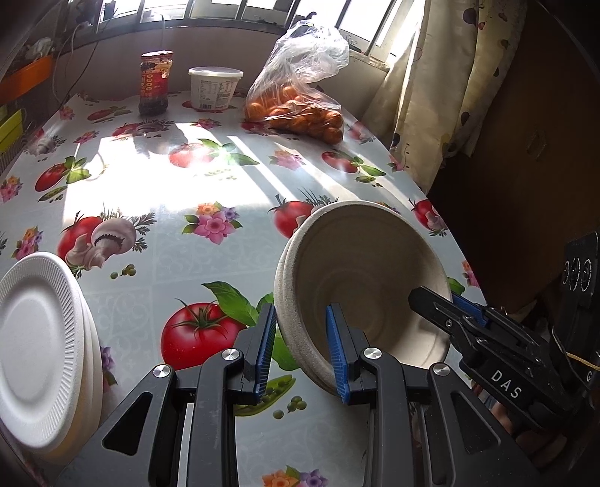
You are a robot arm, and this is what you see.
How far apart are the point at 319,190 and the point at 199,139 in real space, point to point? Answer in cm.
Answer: 20.6 centimeters
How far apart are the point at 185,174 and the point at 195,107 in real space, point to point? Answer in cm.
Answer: 26.0 centimeters
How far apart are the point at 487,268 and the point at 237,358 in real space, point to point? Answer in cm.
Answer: 109.0 centimeters
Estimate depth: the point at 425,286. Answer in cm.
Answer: 16.0 centimeters
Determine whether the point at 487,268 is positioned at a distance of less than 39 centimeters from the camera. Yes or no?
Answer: no
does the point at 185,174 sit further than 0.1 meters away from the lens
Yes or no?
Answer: yes
